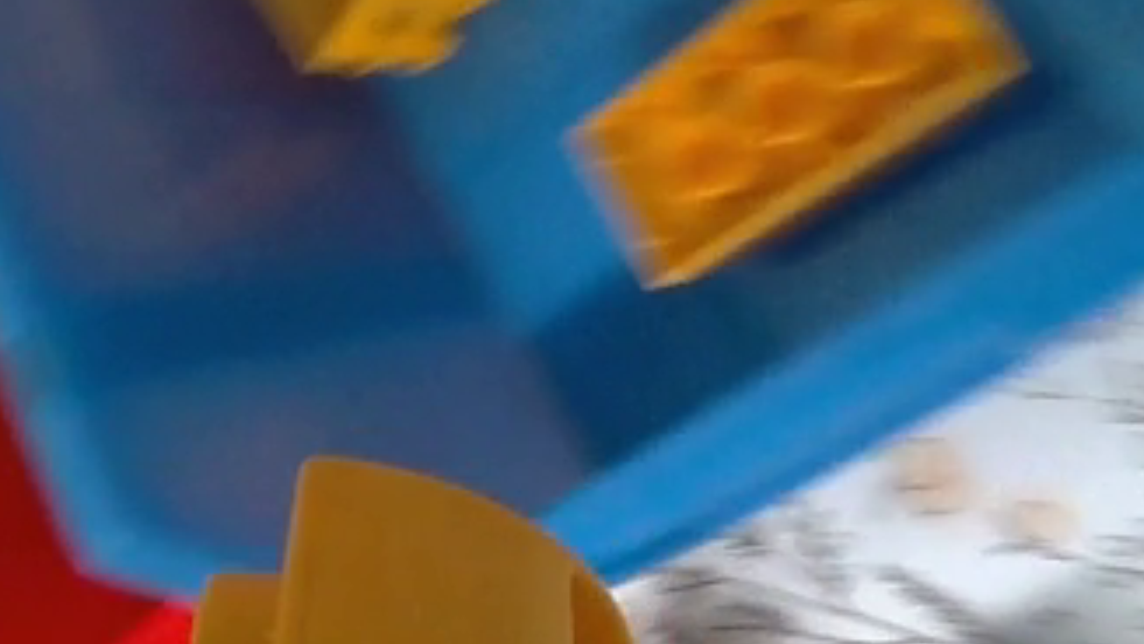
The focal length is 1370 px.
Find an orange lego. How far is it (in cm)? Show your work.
Position in the image: (834, 64)
Edges: (729, 9), (848, 187)
Apparent span = sqrt((848 - 729)^2 + (187 - 9)^2) = 214 px
True span ≈ 3.4 cm
Depth = focal length * true span / apparent span = 1370 * 3.4 / 214 = 21.8 cm
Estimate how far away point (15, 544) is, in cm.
33.3
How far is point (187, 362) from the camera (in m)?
0.217
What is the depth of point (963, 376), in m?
0.177
